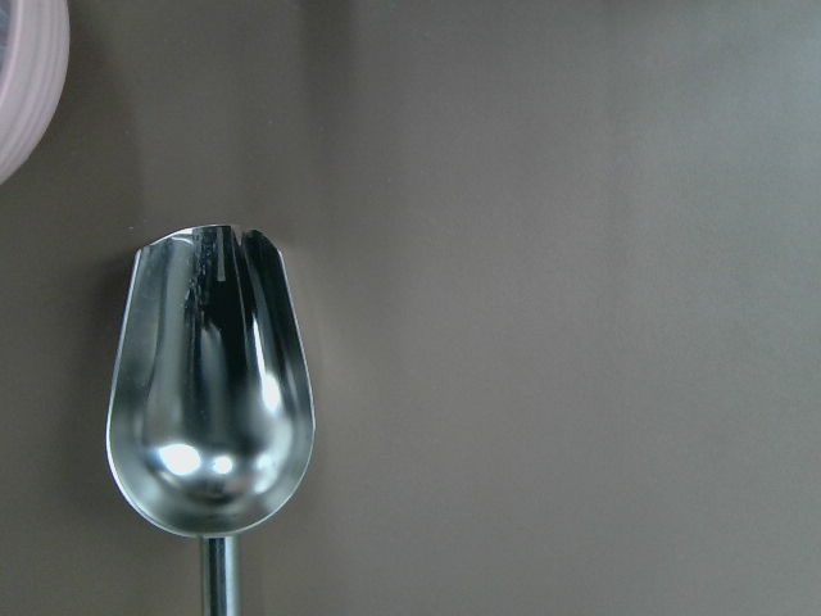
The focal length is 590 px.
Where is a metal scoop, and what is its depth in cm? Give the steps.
Pixel: (212, 407)
Opposite edges: (108, 420), (313, 420)
Apparent size = 313 - 108 = 205 px
Real size ≈ 9.5 cm
Distance from the camera = focal length * real size / apparent size = 590 * 9.5 / 205 = 27.3 cm
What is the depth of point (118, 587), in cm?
32.8
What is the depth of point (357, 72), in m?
0.294
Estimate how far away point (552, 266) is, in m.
0.309
